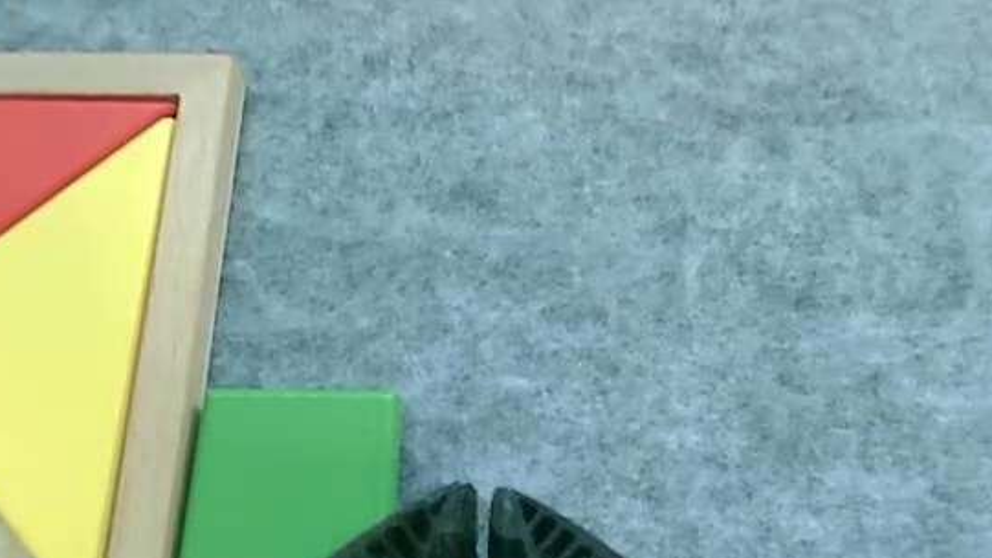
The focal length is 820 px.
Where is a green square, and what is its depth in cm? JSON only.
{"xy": [294, 474], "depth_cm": 14.5}
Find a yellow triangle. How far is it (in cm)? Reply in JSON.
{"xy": [28, 327], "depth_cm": 15.2}
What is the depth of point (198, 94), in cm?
16.9
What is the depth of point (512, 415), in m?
0.157
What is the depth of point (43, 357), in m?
0.150
